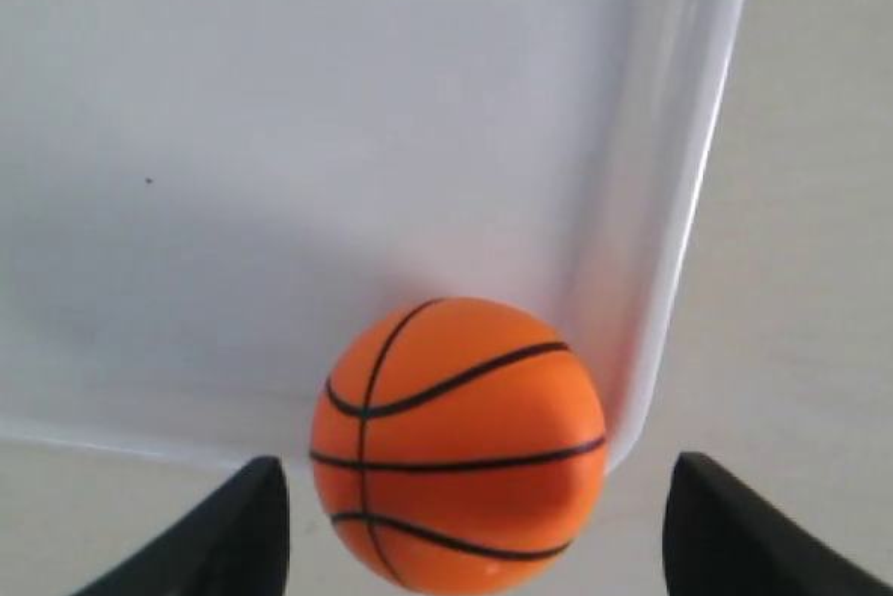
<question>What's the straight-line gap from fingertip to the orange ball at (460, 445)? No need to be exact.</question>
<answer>0.01 m</answer>
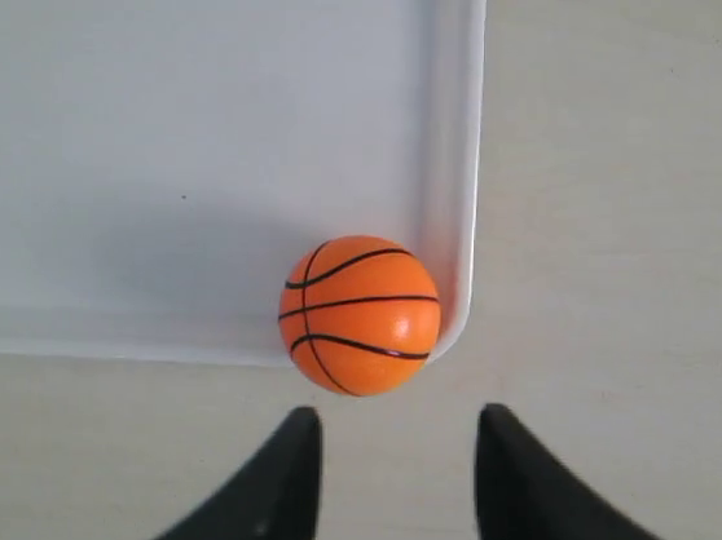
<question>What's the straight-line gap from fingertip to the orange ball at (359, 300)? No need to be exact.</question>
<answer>0.10 m</answer>
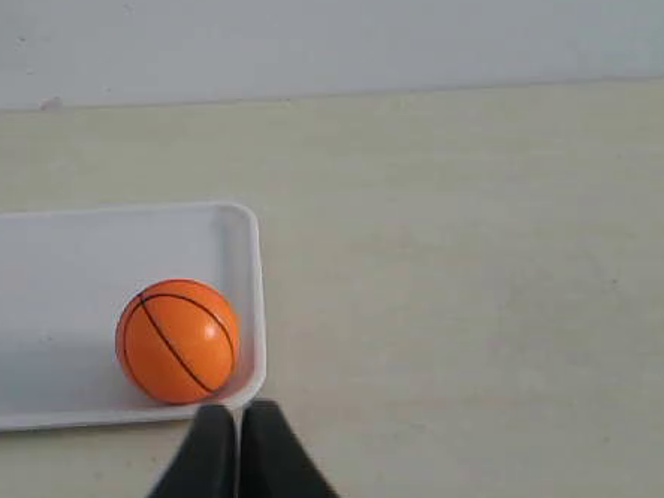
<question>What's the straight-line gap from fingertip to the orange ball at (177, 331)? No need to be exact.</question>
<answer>0.22 m</answer>
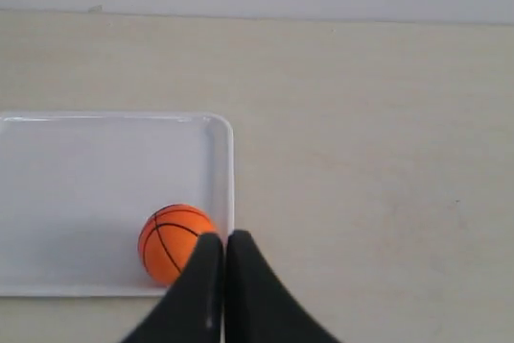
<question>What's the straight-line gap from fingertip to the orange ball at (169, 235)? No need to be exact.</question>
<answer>0.22 m</answer>
